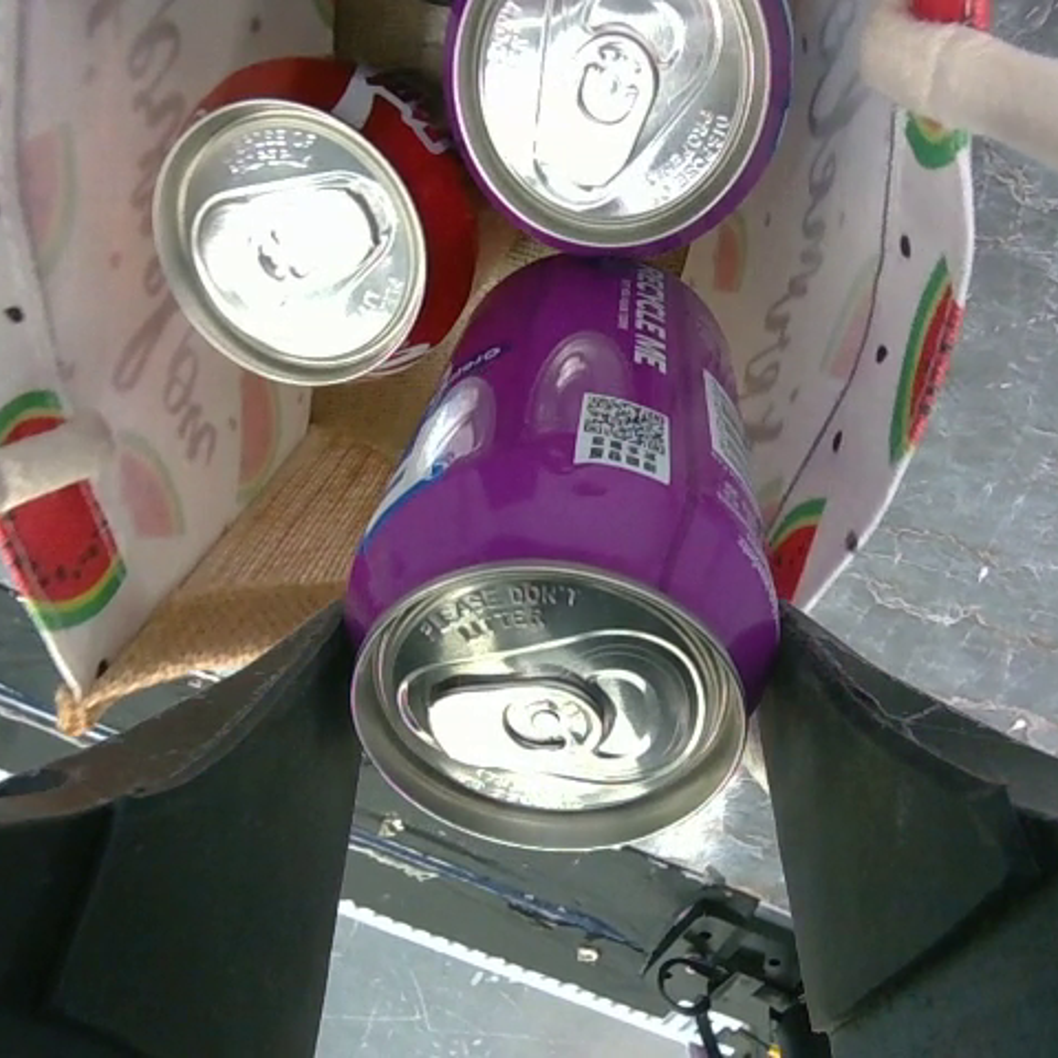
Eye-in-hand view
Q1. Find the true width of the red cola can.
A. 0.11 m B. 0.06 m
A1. B.

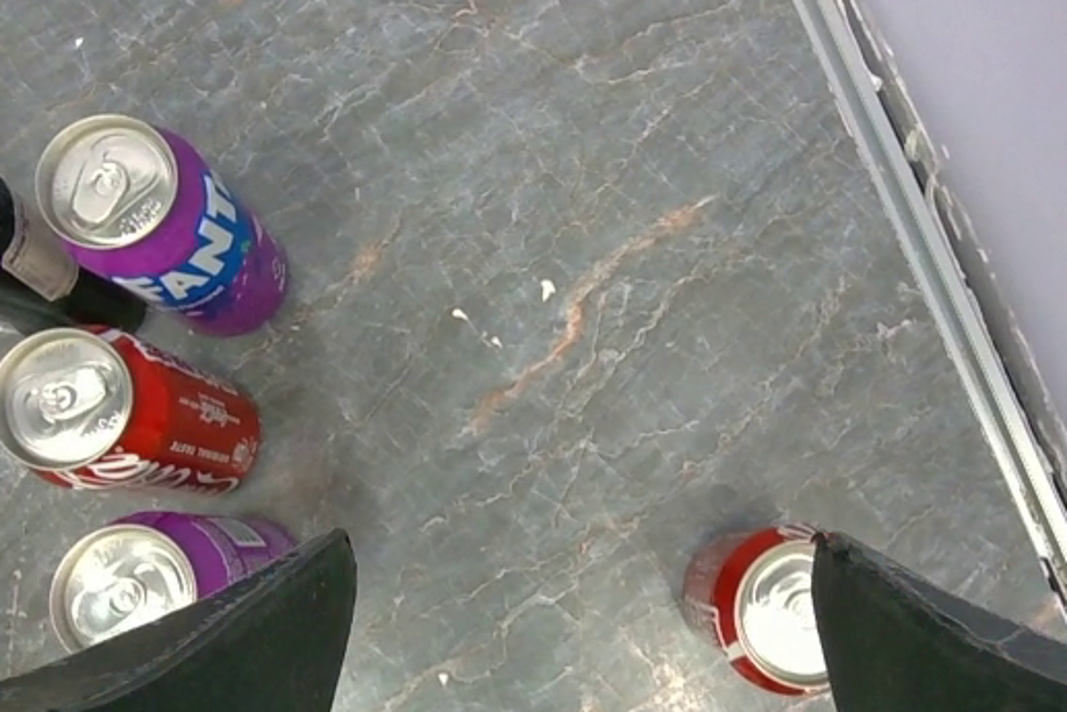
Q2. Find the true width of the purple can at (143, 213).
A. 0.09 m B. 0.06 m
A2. B.

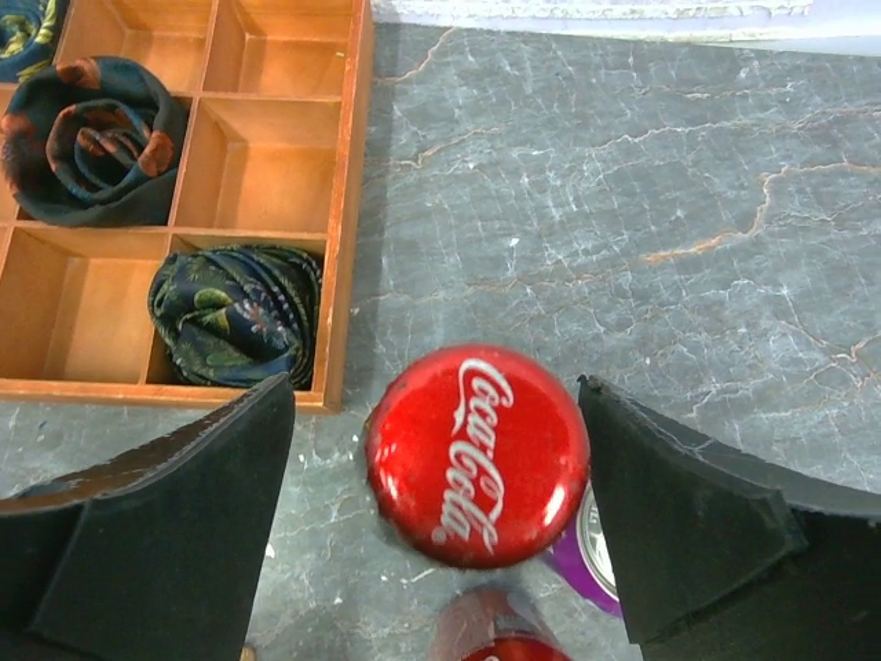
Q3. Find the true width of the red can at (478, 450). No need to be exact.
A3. 0.03 m

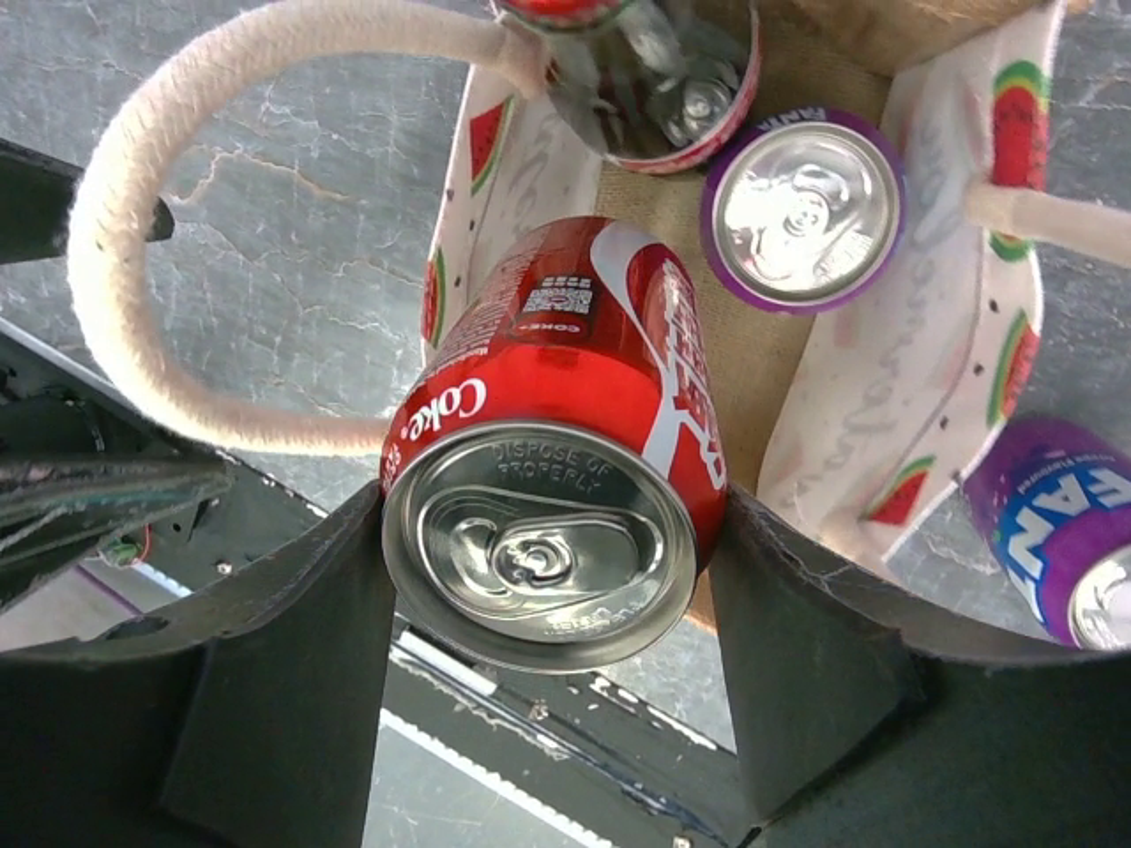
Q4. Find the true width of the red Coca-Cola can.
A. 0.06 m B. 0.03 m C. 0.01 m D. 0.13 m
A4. A.

